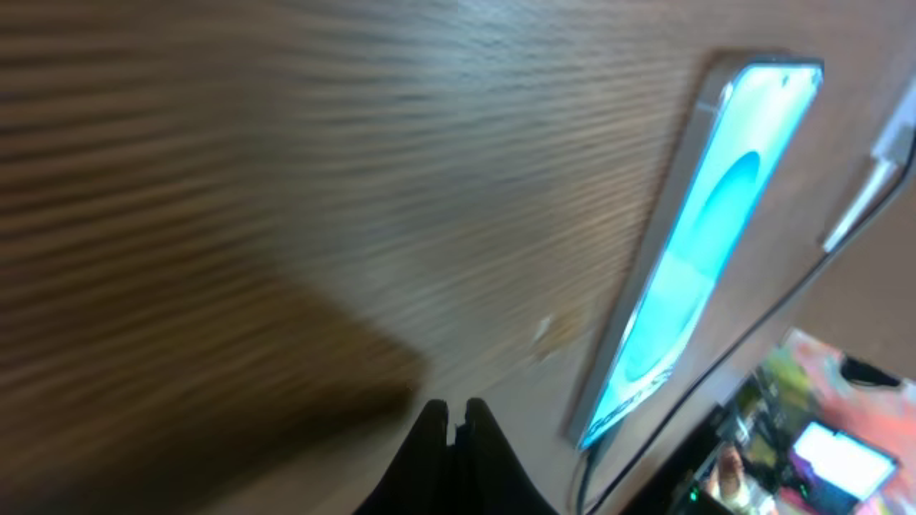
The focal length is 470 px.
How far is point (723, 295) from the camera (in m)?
0.261
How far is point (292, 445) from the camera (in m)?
0.077
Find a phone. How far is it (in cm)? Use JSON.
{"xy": [759, 92], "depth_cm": 12.9}
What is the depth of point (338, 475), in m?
0.090
